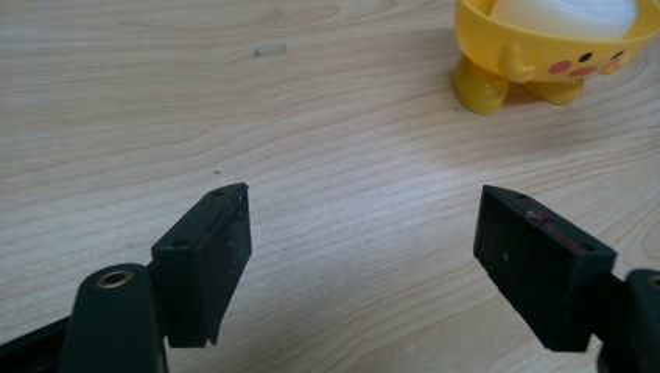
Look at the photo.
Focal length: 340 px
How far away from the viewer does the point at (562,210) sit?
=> 0.175 meters
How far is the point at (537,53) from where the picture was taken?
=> 0.162 meters
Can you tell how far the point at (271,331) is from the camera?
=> 0.125 meters
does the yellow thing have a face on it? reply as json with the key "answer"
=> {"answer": "yes"}
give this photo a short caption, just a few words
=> open gripper over a wooden-looking tabletop
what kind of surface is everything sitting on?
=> it's a light surface with a wood grain pattern.
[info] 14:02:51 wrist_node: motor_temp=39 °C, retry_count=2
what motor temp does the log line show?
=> the log line shows a motor temp of 39 °C.
